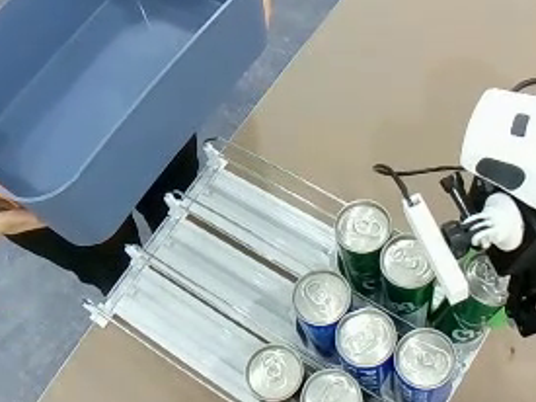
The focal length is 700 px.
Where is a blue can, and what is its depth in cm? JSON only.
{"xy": [322, 293], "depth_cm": 59.9}
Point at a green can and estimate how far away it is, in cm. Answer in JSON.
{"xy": [365, 219], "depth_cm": 62.0}
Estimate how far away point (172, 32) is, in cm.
63.2
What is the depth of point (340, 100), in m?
0.84
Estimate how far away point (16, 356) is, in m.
1.74
